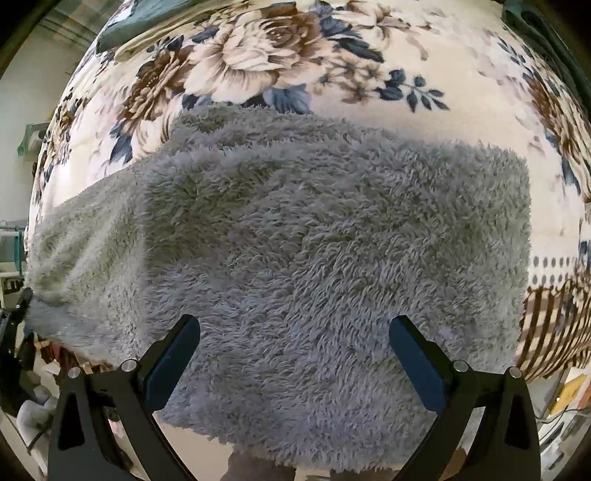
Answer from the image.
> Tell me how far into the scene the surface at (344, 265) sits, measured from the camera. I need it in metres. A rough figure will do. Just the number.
0.12
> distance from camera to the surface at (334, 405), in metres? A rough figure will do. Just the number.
0.12
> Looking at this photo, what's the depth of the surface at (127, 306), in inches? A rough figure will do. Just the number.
6
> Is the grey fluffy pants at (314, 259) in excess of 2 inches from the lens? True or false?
true
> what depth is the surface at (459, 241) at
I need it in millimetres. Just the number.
105
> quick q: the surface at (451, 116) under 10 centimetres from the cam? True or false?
false
